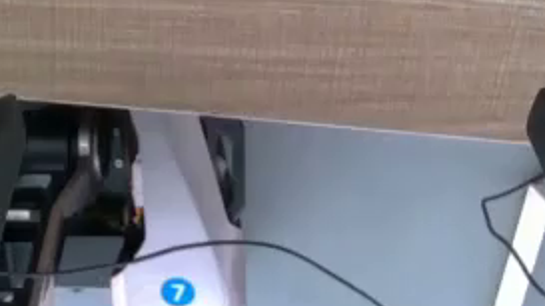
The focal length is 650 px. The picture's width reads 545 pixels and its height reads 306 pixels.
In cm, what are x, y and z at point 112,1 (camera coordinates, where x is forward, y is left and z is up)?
(27.3, 6.8, 6.5)

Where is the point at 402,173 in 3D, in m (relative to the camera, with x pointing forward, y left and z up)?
(1.190, -0.229, -0.035)

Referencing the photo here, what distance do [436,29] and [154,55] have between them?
123 millimetres

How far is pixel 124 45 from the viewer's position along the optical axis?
0.919ft

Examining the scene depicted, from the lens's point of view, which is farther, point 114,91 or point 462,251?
point 462,251

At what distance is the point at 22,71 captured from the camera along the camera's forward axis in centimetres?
28.0

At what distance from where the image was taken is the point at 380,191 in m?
1.20

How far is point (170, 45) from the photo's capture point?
0.28m

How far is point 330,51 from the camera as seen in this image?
28.9 cm

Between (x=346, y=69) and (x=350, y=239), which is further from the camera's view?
(x=350, y=239)

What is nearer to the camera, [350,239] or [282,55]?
[282,55]

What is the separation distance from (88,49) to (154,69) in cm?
3.0

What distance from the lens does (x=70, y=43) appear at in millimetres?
278

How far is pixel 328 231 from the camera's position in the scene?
121.7 cm

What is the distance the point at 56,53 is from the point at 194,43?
6.1 cm

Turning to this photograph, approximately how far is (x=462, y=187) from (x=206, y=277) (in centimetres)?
53.0

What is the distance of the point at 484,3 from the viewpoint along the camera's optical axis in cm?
28.8

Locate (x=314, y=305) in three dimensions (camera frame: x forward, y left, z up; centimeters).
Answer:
(127.0, -7.8, -29.1)

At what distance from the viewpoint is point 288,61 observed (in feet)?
0.95

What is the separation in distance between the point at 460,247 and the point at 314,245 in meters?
0.27

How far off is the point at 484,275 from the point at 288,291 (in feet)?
1.21
